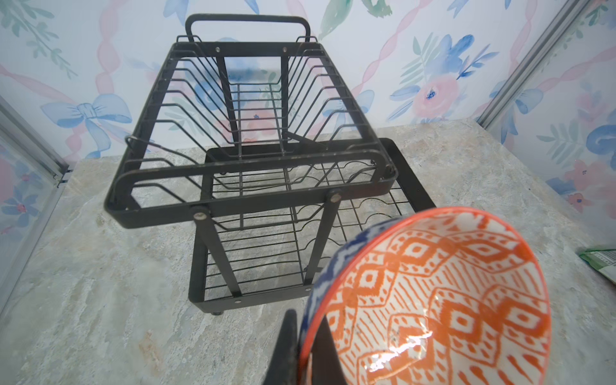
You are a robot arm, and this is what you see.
[request] what is distance between the spot at column 446, row 125 and the orange-patterned bowl seen at column 433, row 300
Measure in inches. Reply in plain English.
[reply] The orange-patterned bowl seen at column 433, row 300 lies at a distance from the spot at column 446, row 125 of about 28.1 in.
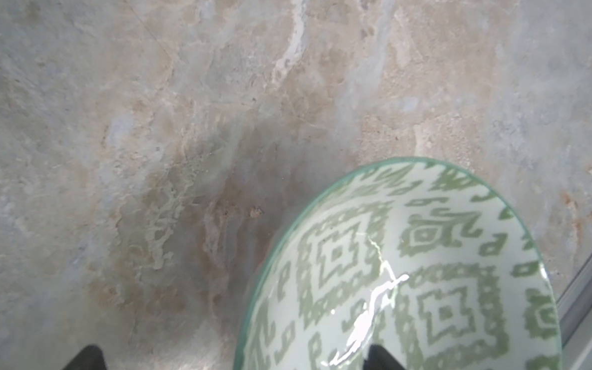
[request] what is distance between the spot at column 395, row 130 and the spot at column 455, row 263
Measure in inches. Reply in plain English.
[reply] The spot at column 455, row 263 lies at a distance from the spot at column 395, row 130 of about 2.6 in.
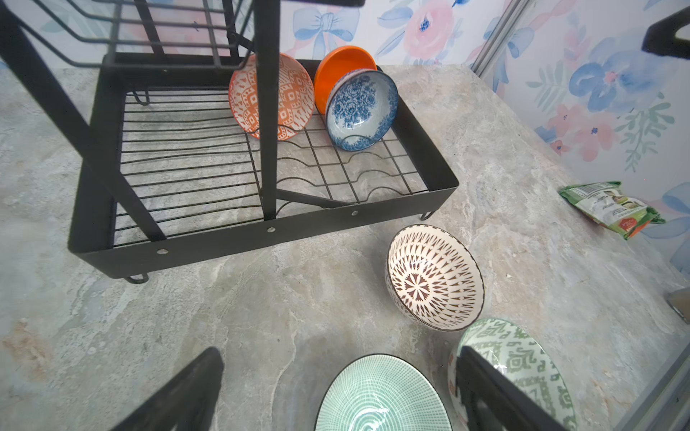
[request] what is distance between the mint bowl seen at column 380, row 395 and the green snack packet seen at column 612, row 209
Measure in inches. Reply in plain English.
[reply] The green snack packet seen at column 612, row 209 lies at a distance from the mint bowl seen at column 380, row 395 of about 20.7 in.
